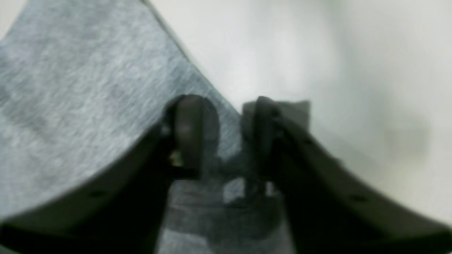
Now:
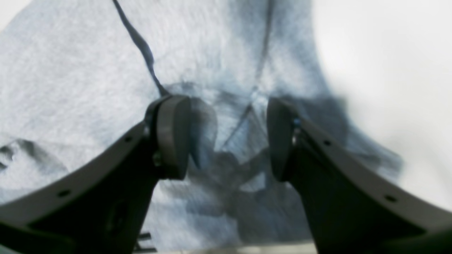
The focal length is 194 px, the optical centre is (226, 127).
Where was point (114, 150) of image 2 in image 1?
on the gripper
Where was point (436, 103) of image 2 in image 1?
out of view
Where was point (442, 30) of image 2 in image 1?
out of view
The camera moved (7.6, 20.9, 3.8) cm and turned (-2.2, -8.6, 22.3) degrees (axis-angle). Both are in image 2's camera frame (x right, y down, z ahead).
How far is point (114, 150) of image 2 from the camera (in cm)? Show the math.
Match in image 1: it moves with the camera, so can't triangulate
Depth ≈ 7.4 cm
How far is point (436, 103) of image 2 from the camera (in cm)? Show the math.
Match in image 1: out of view, so can't triangulate
Depth ≈ 11.7 cm
